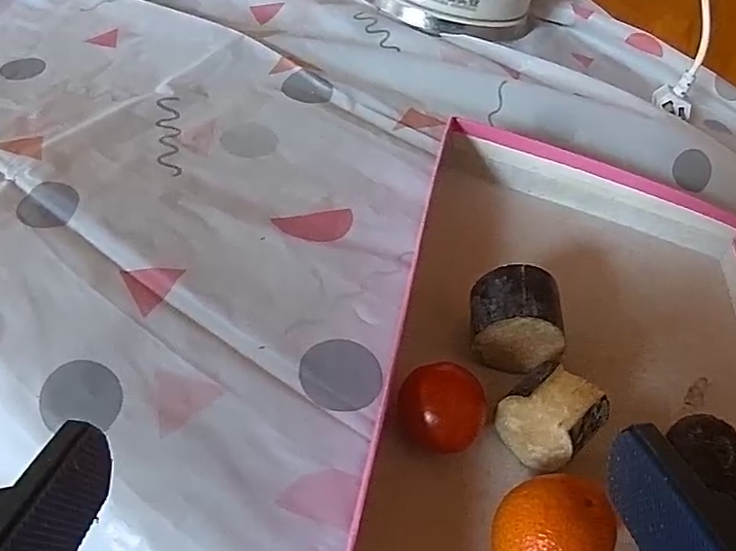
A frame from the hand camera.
Q1. If a text caption were centered exactly between the red tomato at pixel (440, 403) and the dark round fruit at pixel (711, 447), on which side of the caption would the red tomato at pixel (440, 403) be: right or left?
A1. Left.

Q2. Is the dark round fruit at pixel (711, 447) most distant from the right or left edge of the photo?
A2. Left.

